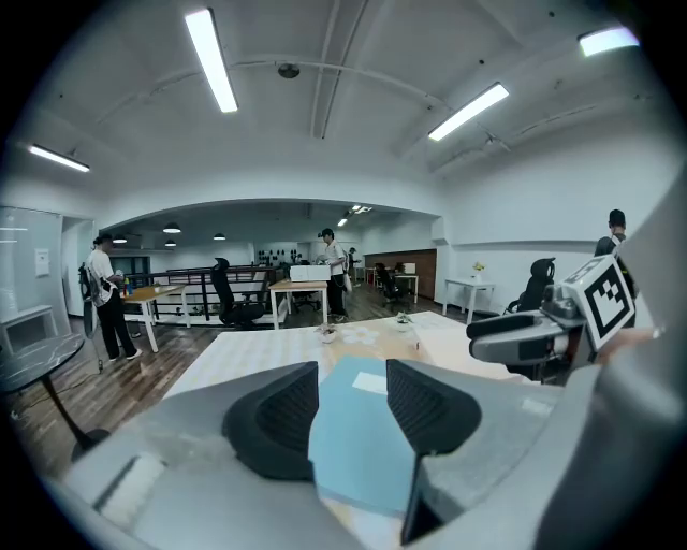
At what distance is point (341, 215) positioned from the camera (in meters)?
5.73

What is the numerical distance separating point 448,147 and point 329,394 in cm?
393.3

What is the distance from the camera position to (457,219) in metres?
2.89

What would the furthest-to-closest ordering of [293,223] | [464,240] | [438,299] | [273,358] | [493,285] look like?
[293,223]
[438,299]
[464,240]
[493,285]
[273,358]

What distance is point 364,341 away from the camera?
0.64 metres

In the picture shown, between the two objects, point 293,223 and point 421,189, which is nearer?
point 421,189

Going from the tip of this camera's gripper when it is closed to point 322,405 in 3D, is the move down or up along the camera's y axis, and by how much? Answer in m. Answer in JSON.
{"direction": "down", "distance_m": 0.183}

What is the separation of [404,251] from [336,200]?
3155 millimetres

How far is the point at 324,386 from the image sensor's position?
31.4cm

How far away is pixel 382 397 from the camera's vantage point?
0.28m

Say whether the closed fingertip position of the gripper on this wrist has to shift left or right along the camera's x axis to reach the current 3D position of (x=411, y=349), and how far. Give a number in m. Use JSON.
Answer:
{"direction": "right", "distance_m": 0.226}

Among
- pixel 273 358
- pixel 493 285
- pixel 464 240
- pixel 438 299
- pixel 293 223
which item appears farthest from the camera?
pixel 293 223

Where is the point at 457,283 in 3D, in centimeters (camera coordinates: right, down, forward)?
(184.2, 4.9, 245.6)

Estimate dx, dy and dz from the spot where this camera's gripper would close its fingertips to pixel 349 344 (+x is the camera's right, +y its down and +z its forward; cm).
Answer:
(-0.6, 20.1, 50.9)

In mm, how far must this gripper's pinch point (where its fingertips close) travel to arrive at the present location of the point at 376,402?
243

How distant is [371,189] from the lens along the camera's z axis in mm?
2716

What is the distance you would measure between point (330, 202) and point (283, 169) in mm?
970

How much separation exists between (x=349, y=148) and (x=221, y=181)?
2291 millimetres

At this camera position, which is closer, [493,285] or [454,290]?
[493,285]

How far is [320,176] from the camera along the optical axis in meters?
2.46

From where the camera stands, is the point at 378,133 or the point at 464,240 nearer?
the point at 378,133

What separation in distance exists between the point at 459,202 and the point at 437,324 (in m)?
3.25

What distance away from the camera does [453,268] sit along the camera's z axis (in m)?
3.22

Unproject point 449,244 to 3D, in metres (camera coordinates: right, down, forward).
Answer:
(2.186, -0.783, 3.181)

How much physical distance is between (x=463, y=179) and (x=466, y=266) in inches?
70.37

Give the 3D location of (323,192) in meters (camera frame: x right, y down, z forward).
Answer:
(-0.423, -1.461, 2.505)

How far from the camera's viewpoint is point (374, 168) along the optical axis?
8.777ft
